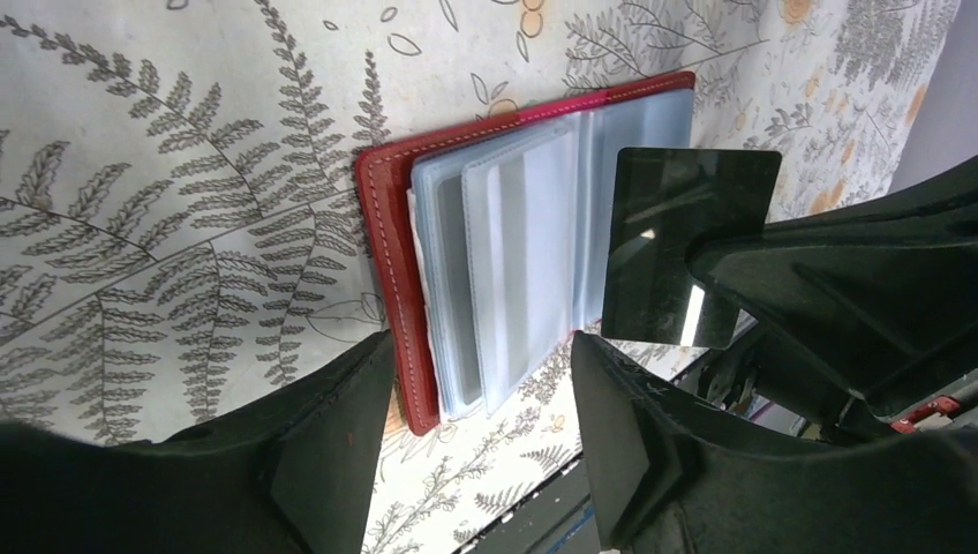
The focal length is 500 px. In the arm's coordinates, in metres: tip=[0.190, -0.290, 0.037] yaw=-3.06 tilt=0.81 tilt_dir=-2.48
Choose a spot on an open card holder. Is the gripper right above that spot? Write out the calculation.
Open card holder: at (389, 264)
Going straight down, the gripper lands at: (452, 323)
Offset right in the image ~ -0.016 m
Offset up in the image ~ 0.023 m
Image right, in the arm's axes = (cos(yaw), sin(yaw)) = (cos(-3.06), sin(-3.06)) = (-0.997, -0.082)
Image up, in the arm's axes = (-sin(yaw), cos(yaw)) = (0.082, -0.997)
Move = offset right * image right + offset up * image up = -0.016 * (-0.997, -0.082) + 0.023 * (0.082, -0.997) = (0.018, -0.022) m
Target = tip + move = (0.190, -0.290) + (0.018, -0.022) = (0.208, -0.312) m
Length of the move = sqrt(0.018**2 + (-0.022)**2) = 0.028 m
Lined up (within 0.02 m)? 0.028 >= 0.02, so no
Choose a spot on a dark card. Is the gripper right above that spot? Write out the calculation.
Dark card: at (675, 237)
Going straight down, the gripper lands at: (452, 323)
Offset right in the image ~ 0.089 m
Offset up in the image ~ 0.015 m
Image right, in the arm's axes = (cos(yaw), sin(yaw)) = (cos(-3.06), sin(-3.06)) = (-0.997, -0.082)
Image up, in the arm's axes = (-sin(yaw), cos(yaw)) = (0.082, -0.997)
Move = offset right * image right + offset up * image up = 0.089 * (-0.997, -0.082) + 0.015 * (0.082, -0.997) = (-0.088, -0.022) m
Target = tip + move = (0.190, -0.290) + (-0.088, -0.022) = (0.102, -0.312) m
Length of the move = sqrt((-0.088)**2 + (-0.022)**2) = 0.091 m
Lined up (within 0.02 m)? 0.091 >= 0.02, so no
